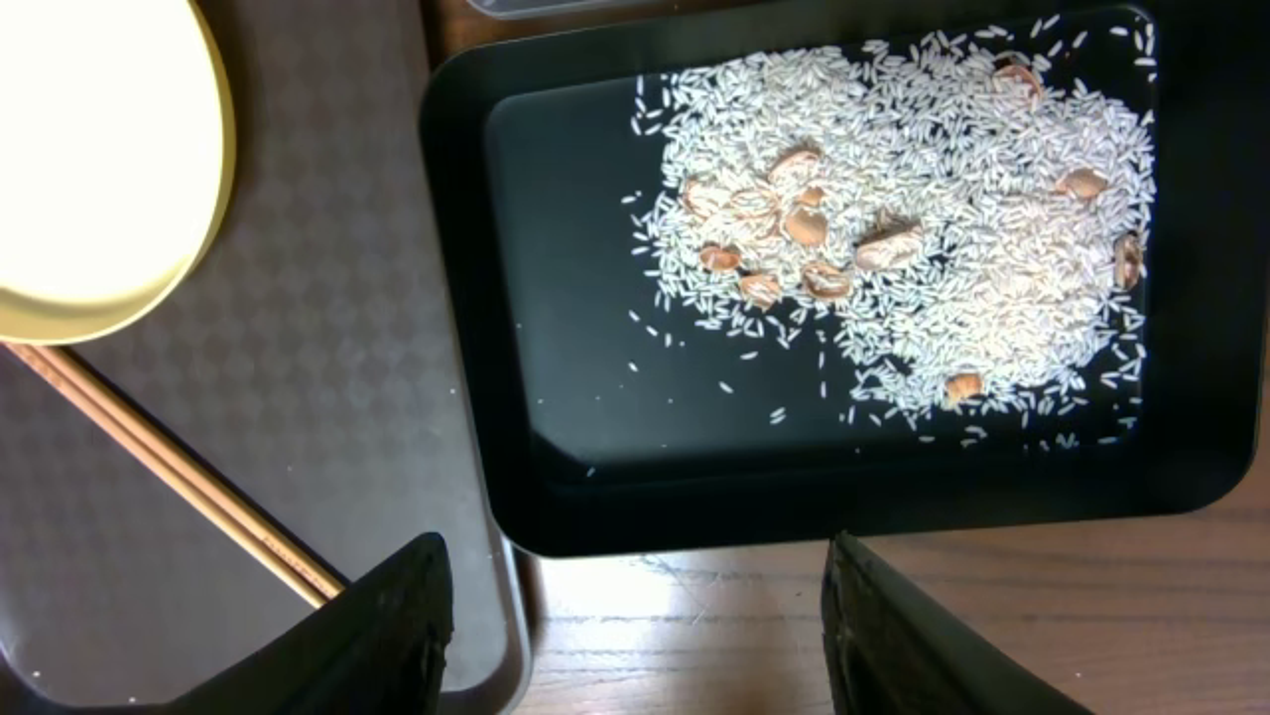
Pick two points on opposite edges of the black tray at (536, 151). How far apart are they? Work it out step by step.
Actual span ≈ 27.9 cm
Edges: (452, 295), (1254, 238)
Span in pixels = √((1254 − 452)² + (295 − 238)²) = 804 px
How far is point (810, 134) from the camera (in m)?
0.241
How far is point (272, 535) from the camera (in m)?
0.302
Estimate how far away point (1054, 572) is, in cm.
27.8
